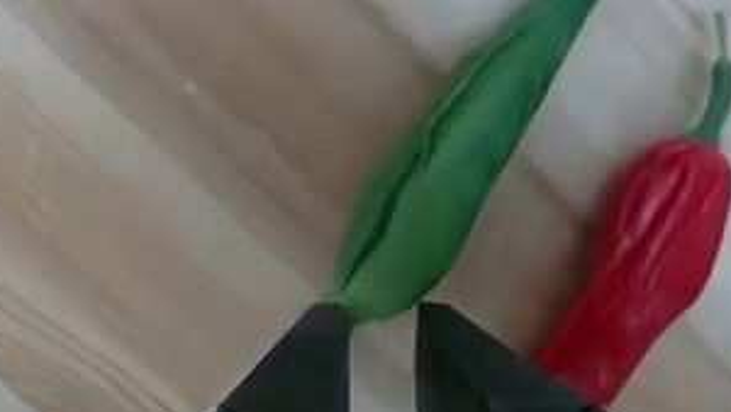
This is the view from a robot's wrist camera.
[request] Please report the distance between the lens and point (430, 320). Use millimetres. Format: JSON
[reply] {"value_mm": 101}
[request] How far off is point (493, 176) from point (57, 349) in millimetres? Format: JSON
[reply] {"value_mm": 69}
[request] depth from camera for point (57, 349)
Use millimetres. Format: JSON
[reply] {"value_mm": 116}
